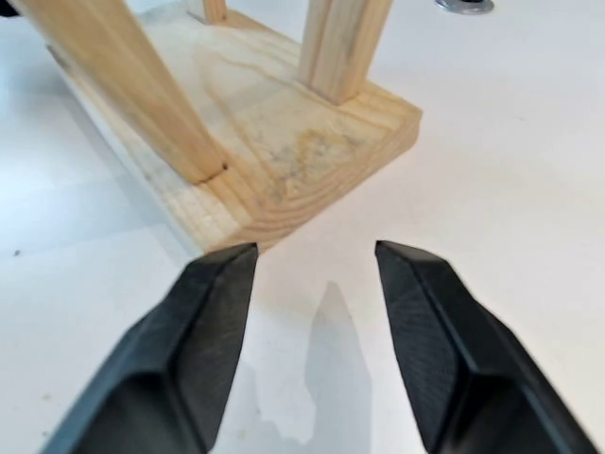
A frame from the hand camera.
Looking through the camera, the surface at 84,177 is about six inches away.
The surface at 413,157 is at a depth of six inches.
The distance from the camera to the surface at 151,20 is nine inches.
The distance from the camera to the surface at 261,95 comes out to six inches.
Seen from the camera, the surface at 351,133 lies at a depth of six inches.
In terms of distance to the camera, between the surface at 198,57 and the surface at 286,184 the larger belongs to the surface at 198,57.
